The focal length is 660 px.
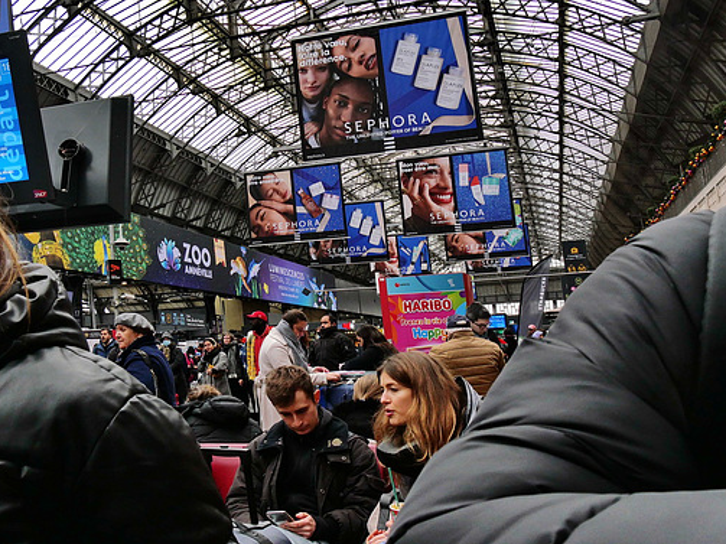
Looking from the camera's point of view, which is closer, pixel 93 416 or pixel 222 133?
pixel 93 416

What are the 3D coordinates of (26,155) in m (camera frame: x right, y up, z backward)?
(-1.35, 0.47, -2.64)

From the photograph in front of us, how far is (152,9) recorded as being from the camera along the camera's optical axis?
64.1 ft

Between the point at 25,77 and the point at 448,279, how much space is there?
8853mm

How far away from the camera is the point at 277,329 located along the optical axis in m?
6.93

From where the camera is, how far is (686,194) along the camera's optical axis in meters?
18.3

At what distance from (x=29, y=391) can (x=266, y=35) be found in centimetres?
2316

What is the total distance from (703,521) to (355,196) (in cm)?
4277

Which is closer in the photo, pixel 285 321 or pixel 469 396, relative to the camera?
pixel 469 396

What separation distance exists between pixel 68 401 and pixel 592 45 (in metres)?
25.9

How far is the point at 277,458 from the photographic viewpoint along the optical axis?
11.8ft

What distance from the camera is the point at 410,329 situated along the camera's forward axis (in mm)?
11008

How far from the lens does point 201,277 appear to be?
20.8 m

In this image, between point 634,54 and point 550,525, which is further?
point 634,54

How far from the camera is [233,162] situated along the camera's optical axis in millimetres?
31049

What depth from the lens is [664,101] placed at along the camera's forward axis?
2174 centimetres

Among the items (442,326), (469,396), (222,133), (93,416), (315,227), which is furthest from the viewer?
(222,133)

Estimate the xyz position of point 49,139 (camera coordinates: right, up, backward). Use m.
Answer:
(-1.37, 0.58, -2.86)

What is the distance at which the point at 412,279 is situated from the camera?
1116 centimetres

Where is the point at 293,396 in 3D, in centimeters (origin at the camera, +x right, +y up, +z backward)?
(-38, -69, -365)

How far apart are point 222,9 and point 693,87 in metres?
14.0

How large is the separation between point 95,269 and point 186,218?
594 inches

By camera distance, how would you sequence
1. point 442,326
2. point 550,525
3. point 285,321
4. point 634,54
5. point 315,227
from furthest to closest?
1. point 634,54
2. point 315,227
3. point 442,326
4. point 285,321
5. point 550,525
